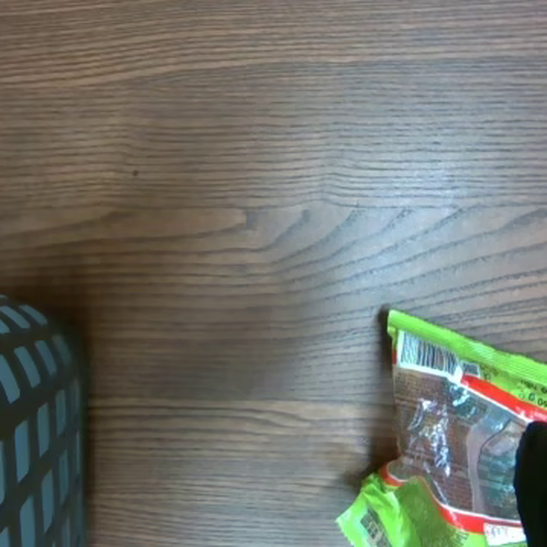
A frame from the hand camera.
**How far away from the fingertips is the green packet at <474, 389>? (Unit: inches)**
8.7

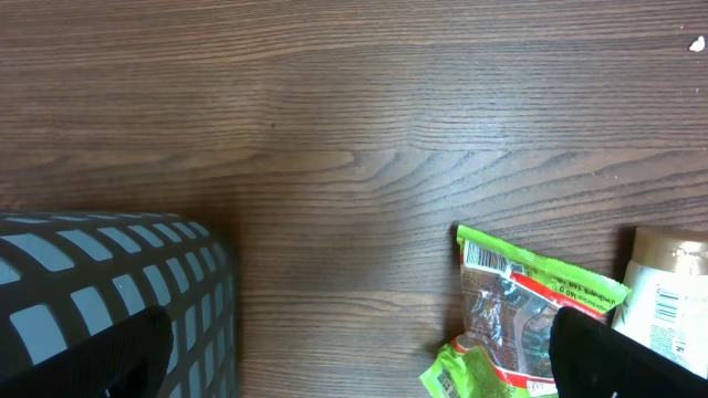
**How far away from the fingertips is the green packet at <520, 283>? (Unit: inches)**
8.7

